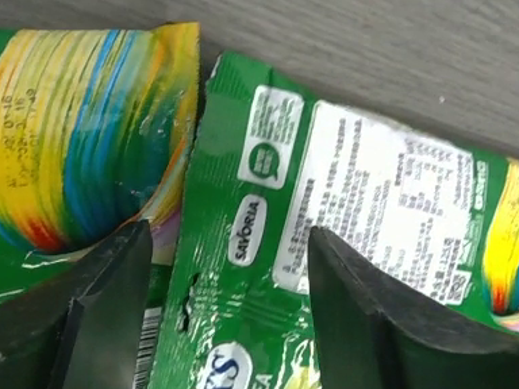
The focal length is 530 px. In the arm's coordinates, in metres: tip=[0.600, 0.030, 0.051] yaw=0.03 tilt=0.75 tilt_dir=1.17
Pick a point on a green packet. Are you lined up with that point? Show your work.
Green packet: pixel (469, 224)
Going straight down, the gripper lands at: (223, 230)
Gap right in the picture ~ 0.087 m
Gap up in the picture ~ -0.006 m
Picture right, in the arm's axes = (cos(yaw), sin(yaw)) = (cos(0.03), sin(0.03)) = (1.000, 0.030)
Picture up, in the arm's axes = (-sin(yaw), cos(yaw)) = (-0.030, 1.000)
Move = gap right * picture right + gap up * picture up = 0.087 * (1.000, 0.030) + (-0.006) * (-0.030, 1.000) = (0.087, -0.003) m
New position = tip + move = (0.600, 0.030) + (0.087, -0.003) = (0.687, 0.027) m
Length of the move = sqrt(0.087**2 + (-0.003)**2) = 0.087 m
Lined up (within 0.02 m)? 0.087 >= 0.02, so no
